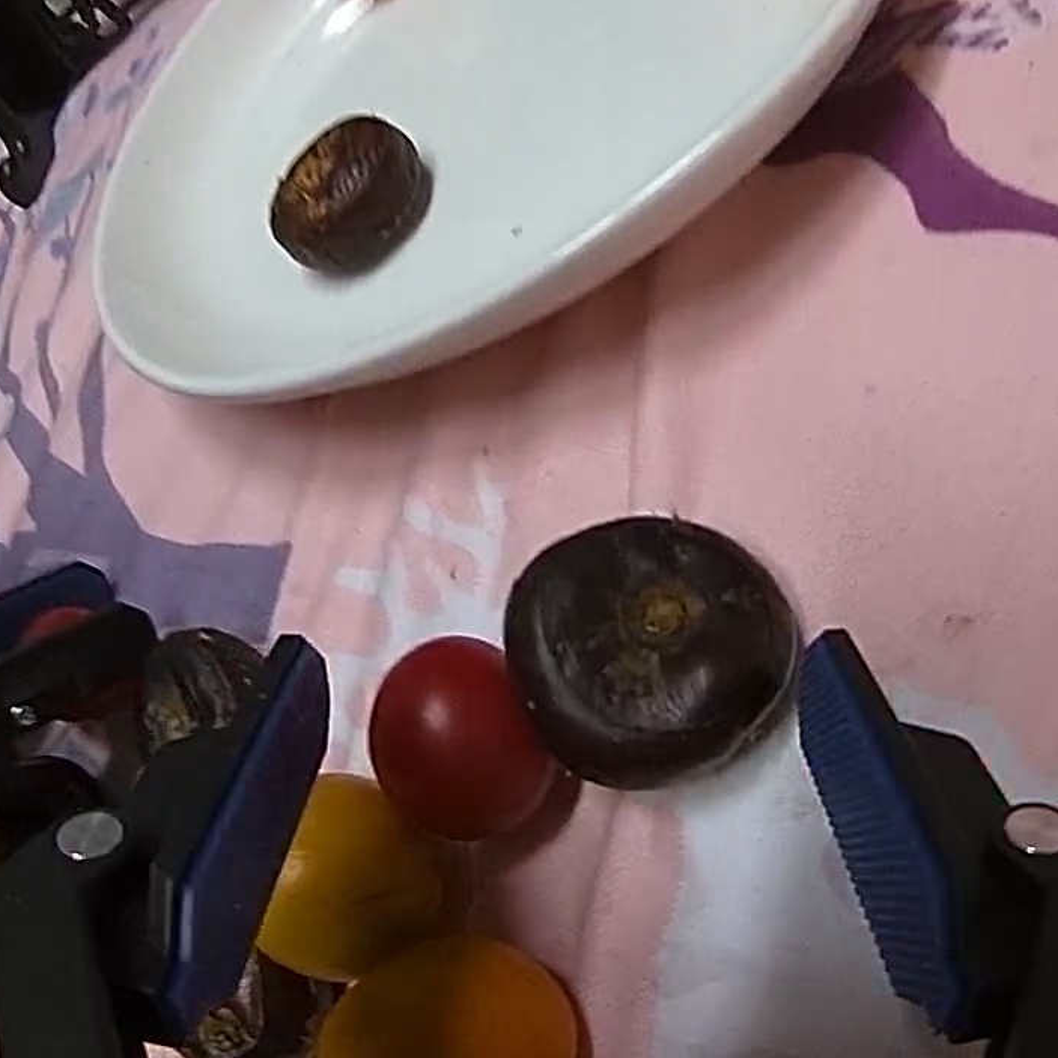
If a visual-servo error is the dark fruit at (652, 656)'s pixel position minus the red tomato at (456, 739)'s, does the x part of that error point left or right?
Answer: Right
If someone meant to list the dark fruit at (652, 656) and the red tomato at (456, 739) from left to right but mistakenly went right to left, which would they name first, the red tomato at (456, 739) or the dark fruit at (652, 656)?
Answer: The dark fruit
